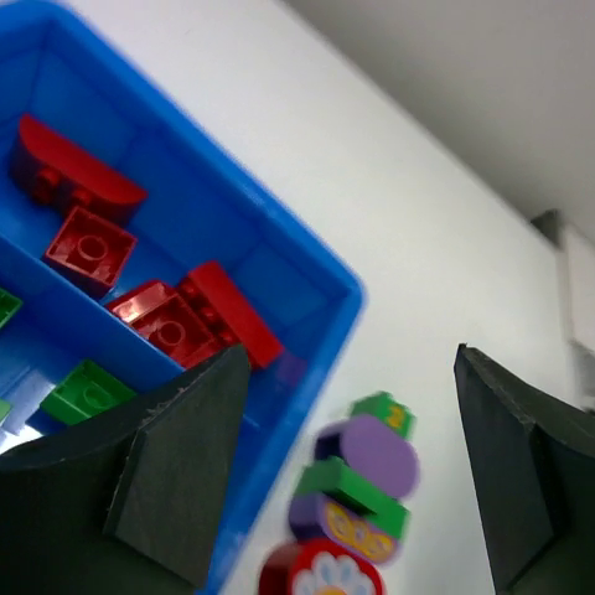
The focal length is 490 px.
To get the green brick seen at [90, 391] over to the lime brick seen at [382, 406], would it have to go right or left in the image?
right
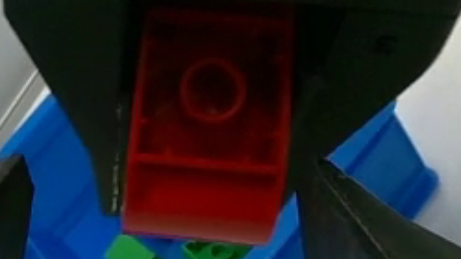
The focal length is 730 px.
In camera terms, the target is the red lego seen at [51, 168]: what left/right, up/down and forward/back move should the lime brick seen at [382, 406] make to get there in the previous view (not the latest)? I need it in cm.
left by 15.7, up by 13.0, back by 8.7
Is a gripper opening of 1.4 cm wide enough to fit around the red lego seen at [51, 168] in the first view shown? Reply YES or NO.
NO
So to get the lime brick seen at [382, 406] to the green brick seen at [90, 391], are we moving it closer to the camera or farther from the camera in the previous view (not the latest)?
closer
